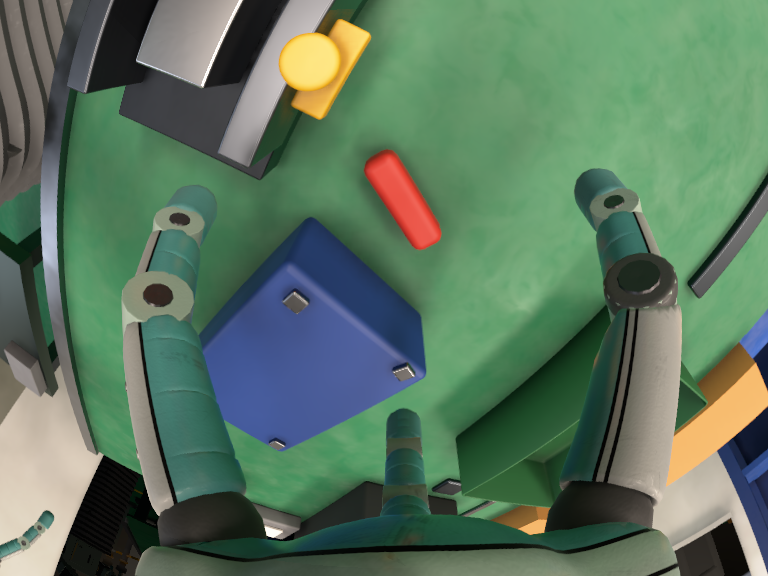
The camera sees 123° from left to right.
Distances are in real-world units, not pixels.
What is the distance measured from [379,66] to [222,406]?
0.317 metres

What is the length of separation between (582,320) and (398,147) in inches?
10.14

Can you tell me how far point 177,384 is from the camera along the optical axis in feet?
0.182

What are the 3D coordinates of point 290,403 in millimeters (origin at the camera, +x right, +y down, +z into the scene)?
(-81, 100, 291)

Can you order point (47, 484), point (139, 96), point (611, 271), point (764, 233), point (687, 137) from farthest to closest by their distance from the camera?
point (47, 484) → point (764, 233) → point (687, 137) → point (139, 96) → point (611, 271)

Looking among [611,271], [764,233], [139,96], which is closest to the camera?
[611,271]

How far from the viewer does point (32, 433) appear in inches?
30.73

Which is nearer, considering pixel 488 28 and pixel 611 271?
pixel 611 271

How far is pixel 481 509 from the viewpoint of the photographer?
60.8cm

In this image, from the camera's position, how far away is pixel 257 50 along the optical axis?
173 mm

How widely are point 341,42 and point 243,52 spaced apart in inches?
2.63

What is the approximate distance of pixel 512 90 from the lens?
219 mm

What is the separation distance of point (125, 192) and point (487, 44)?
1.080 feet

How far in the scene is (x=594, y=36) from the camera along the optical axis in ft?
0.611

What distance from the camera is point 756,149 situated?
8.17 inches

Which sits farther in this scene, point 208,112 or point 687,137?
point 687,137

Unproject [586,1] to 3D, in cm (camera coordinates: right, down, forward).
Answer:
(14.9, -21.0, 17.1)

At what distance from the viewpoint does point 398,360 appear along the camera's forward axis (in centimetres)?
25.7

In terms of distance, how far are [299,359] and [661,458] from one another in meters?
0.245

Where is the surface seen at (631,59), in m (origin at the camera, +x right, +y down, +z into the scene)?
(0.194, -0.179, 0.191)

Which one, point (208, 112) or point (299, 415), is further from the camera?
point (299, 415)

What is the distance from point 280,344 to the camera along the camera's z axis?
25.1 cm

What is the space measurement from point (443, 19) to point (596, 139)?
0.492 ft
